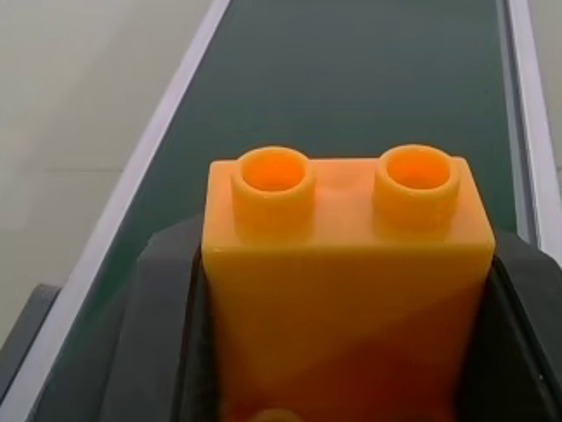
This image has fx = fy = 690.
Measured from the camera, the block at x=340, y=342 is 8.1 centimeters away.
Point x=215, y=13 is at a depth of 19.7 centimeters.
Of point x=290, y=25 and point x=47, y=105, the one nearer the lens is point x=290, y=25.
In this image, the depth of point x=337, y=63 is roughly 17.5 centimeters.
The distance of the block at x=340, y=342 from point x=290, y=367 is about 0.7 centimeters.
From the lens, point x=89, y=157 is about 26.6 centimeters away.
